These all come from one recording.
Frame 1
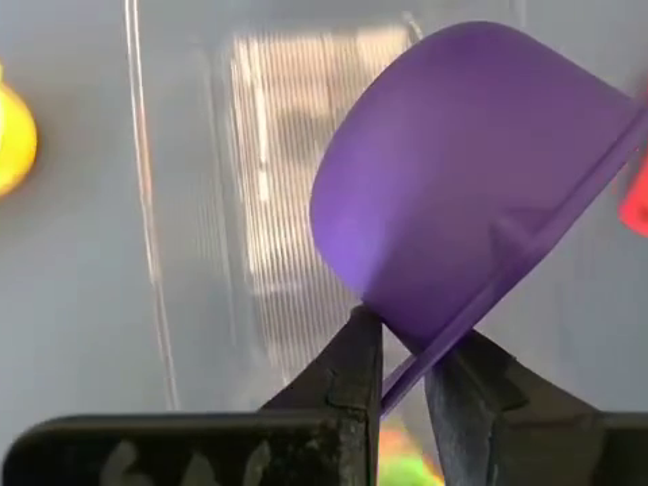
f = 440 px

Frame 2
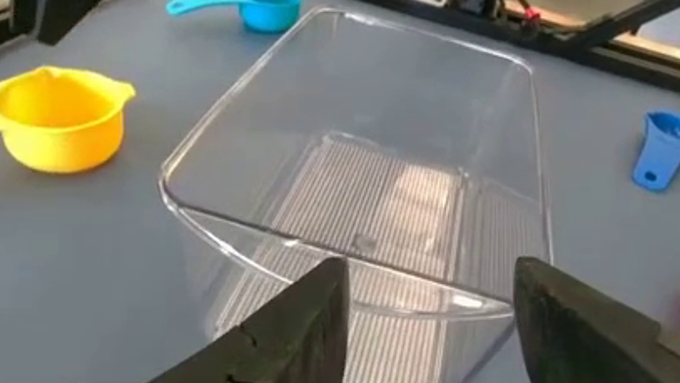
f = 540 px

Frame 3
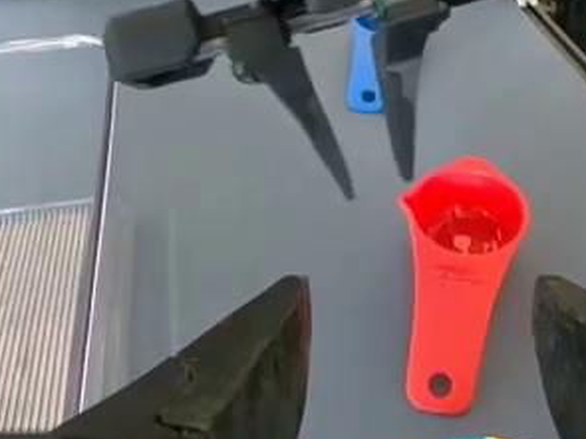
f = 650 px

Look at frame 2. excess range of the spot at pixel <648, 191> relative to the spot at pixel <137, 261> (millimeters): 139
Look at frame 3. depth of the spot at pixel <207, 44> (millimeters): 276
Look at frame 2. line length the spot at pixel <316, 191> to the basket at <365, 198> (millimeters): 34
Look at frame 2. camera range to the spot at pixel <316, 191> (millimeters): 374
